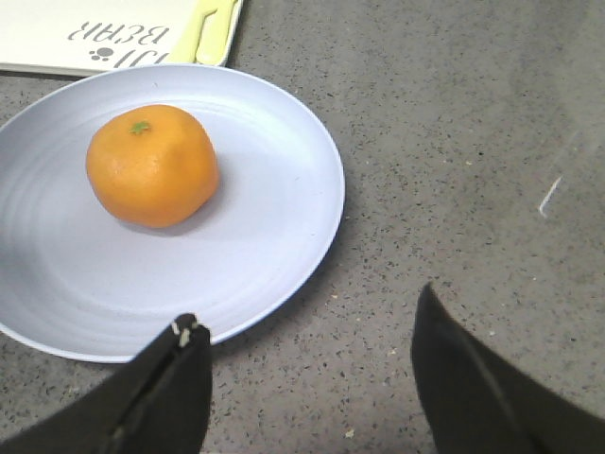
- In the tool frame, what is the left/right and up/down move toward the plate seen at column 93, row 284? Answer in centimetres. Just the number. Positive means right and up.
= (-12.3, -6.1)
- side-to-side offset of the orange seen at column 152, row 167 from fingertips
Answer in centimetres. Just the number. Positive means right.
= -8.3
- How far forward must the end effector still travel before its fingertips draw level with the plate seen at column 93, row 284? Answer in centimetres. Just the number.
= 14.1
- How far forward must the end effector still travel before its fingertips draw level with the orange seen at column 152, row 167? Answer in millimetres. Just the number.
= 147
